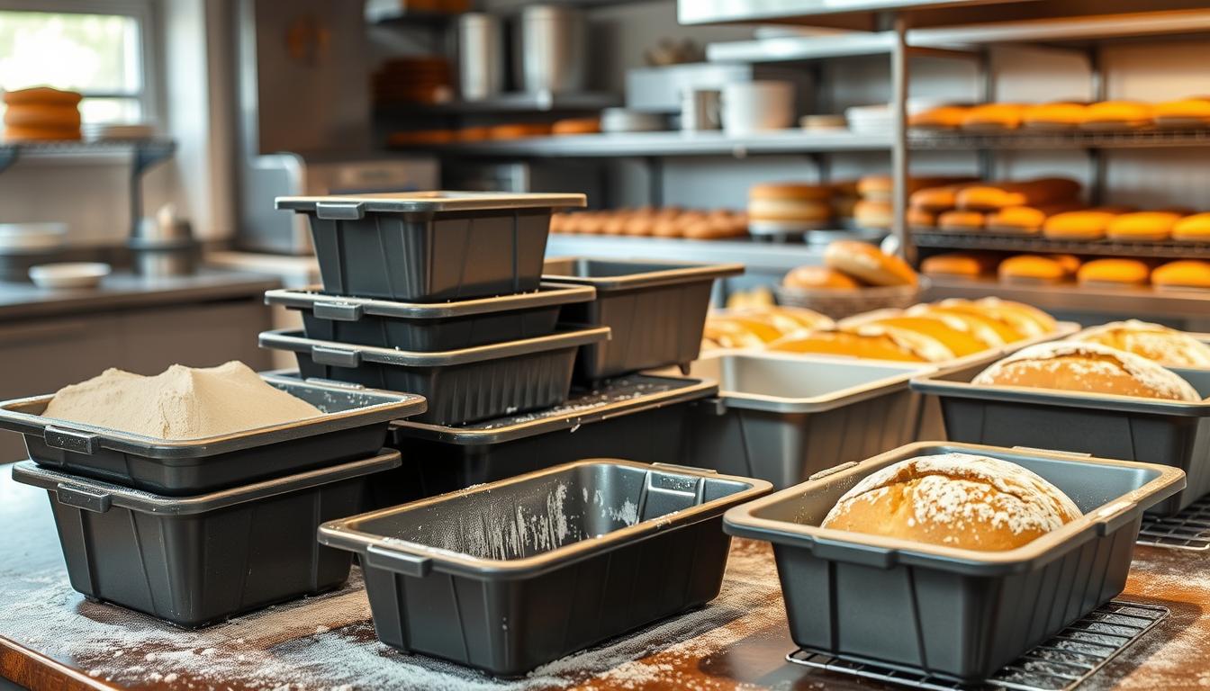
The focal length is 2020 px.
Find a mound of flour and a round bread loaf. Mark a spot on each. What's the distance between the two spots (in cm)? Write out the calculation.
Mound of flour: at (180, 402), depth ≈ 131.2 cm
Round bread loaf: at (953, 502), depth ≈ 123.3 cm
Offset in the image plane ≈ 49.3 cm
Depth offset = 131.2 - 123.3 = 7.9 cm
Distance = sqrt(offset in the image plane^2 + depth offset^2) = sqrt(49.3^2 + 7.9^2) = 49.9 cm
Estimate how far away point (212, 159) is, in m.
4.198
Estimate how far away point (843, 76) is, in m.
3.728
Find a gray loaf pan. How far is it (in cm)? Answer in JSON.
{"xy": [952, 579], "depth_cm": 115.1}
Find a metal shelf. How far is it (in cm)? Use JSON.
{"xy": [668, 144], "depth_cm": 359.4}
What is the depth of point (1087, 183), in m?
3.290
